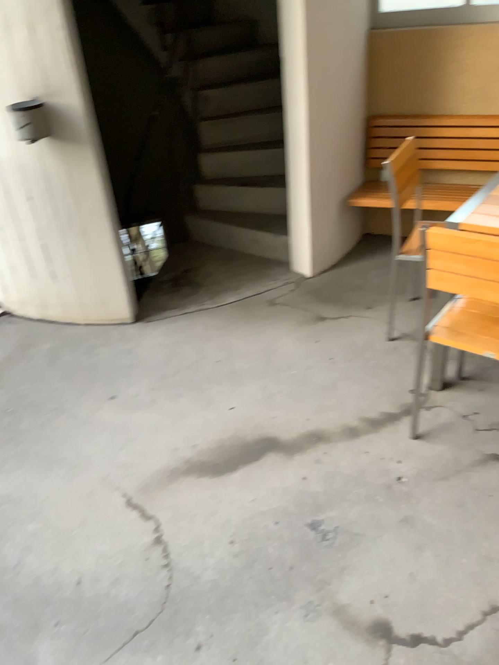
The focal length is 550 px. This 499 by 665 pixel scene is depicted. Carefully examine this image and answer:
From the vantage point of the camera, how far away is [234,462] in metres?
2.07

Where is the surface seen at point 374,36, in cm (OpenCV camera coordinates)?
(74, -169, 324)

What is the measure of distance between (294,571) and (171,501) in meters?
0.50

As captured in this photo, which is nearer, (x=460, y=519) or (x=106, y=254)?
(x=460, y=519)

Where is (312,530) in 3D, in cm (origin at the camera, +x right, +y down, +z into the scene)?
(20, 65, 176)

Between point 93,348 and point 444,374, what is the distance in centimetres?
170

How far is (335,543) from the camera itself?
5.62 feet

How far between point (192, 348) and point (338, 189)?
1.40 m

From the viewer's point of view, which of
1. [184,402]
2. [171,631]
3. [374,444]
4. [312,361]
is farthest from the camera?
[312,361]

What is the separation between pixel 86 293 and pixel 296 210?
1.26 meters

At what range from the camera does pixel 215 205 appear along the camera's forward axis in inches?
157

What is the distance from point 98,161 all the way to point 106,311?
2.60 feet

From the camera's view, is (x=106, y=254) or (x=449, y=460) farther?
(x=106, y=254)

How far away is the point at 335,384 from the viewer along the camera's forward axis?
2.43 metres

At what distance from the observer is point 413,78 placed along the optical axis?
3.25 meters

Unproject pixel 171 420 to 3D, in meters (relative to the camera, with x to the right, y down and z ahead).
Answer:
(-0.32, 0.40, 2.30)

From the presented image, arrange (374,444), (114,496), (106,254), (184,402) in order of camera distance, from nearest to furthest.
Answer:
(114,496) → (374,444) → (184,402) → (106,254)

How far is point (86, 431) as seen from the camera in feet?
7.47

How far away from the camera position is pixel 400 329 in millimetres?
2766

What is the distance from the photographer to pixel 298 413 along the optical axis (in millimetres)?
2291

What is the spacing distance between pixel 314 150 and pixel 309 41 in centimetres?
55

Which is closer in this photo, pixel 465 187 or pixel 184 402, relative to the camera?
pixel 184 402

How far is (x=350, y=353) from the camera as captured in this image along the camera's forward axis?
2627mm
